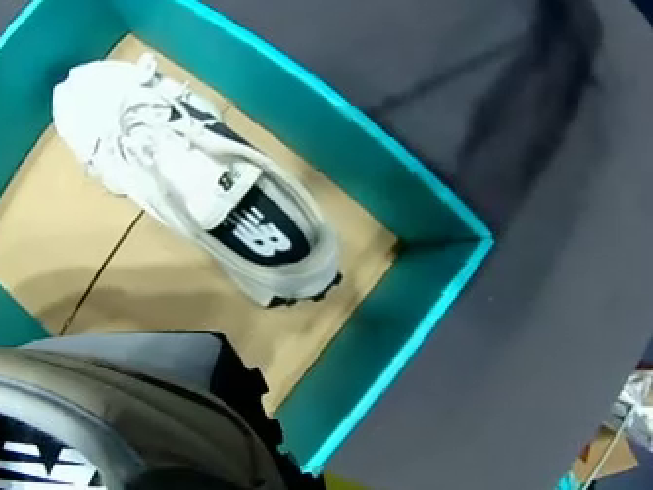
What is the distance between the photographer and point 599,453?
31.34 inches

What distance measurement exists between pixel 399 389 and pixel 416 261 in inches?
5.49

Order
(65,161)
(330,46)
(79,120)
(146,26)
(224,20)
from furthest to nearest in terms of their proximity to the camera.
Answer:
(330,46)
(65,161)
(146,26)
(79,120)
(224,20)

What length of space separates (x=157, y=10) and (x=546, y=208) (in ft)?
1.393

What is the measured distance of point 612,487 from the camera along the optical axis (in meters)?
1.359

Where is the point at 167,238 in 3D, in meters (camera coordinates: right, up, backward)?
(-0.141, 0.010, -0.353)

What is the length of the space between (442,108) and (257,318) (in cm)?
28.0

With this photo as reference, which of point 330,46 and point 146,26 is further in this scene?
point 330,46

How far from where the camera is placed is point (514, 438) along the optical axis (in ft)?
1.356

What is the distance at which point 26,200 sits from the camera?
33.0cm

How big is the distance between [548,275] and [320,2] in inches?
15.09

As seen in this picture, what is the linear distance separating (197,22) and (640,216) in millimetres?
564

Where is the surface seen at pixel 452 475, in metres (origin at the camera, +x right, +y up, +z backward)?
(0.146, -0.251, -0.398)

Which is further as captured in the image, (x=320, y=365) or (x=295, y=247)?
(x=320, y=365)

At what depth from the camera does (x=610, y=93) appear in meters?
0.453

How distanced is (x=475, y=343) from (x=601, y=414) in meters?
0.251

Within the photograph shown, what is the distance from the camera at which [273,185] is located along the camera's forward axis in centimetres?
32.4

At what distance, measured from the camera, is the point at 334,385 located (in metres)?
0.294

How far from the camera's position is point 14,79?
0.248 meters

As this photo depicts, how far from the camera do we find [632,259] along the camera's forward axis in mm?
450

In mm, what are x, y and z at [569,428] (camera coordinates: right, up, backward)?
(319, -218, -429)

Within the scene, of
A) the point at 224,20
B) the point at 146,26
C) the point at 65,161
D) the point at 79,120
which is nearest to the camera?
the point at 224,20

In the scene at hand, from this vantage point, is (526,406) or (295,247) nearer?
(295,247)
